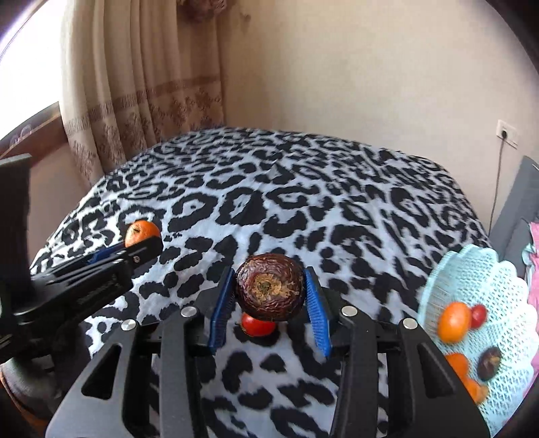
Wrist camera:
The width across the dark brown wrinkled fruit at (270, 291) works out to 3.7 centimeters.
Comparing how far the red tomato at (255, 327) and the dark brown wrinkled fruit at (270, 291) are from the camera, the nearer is the dark brown wrinkled fruit.
